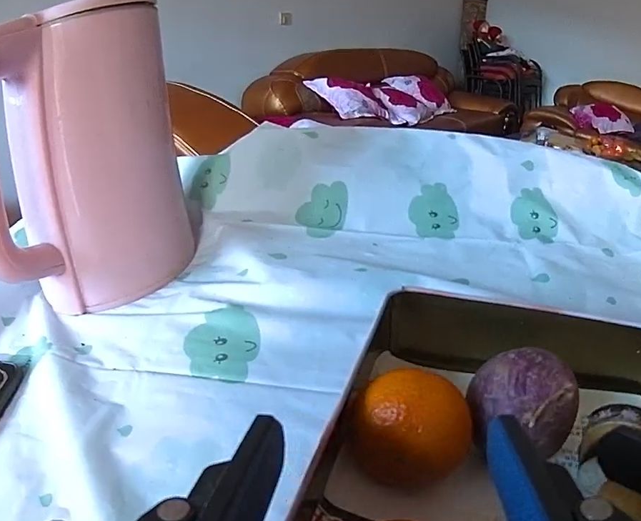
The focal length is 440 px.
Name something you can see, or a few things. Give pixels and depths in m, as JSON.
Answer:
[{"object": "tablecloth", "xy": [469, 254], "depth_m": 0.328}]

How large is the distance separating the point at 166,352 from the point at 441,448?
164 mm

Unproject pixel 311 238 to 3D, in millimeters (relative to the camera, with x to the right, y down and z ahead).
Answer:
(-8, -18, 349)

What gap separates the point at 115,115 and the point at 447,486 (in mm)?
286

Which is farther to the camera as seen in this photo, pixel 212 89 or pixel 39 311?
pixel 212 89

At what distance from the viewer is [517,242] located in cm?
34.0

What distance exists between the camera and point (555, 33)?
3.519m

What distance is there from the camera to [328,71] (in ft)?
8.877

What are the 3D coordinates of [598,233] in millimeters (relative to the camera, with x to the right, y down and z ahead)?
(256, -32, 348)

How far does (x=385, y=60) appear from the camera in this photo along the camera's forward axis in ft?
10.127

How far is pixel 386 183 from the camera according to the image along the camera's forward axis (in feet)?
1.265

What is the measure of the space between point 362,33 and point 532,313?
3.514 m

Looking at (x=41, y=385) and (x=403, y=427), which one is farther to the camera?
(x=41, y=385)

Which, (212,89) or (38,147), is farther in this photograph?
(212,89)

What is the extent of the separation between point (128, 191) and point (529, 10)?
4.745m

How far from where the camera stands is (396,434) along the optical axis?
0.455 feet

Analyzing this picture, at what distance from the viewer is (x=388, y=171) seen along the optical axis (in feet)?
1.285

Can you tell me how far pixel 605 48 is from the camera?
321.4cm
